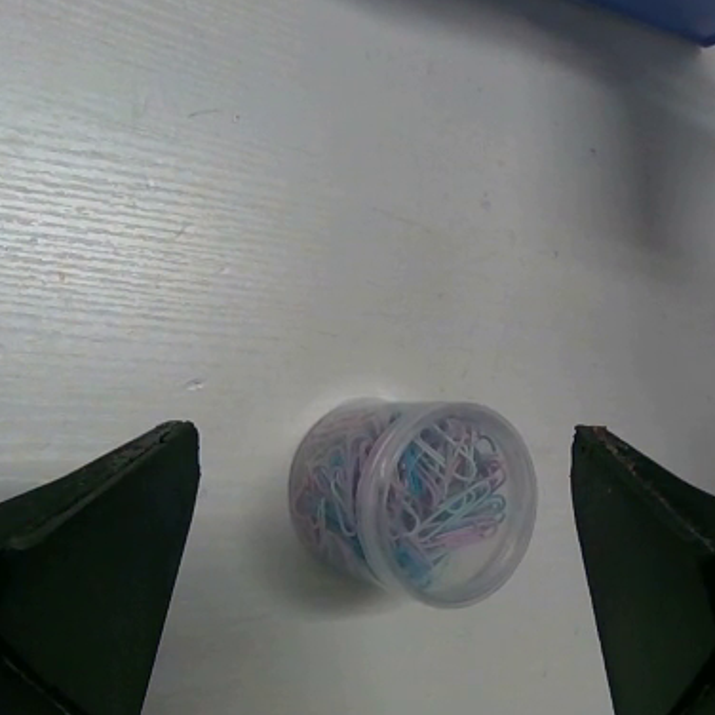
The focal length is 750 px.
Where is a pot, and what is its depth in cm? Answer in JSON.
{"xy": [415, 499], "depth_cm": 21.2}
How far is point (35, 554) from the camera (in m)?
0.086
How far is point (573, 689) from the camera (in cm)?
31.2
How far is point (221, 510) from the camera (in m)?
0.228
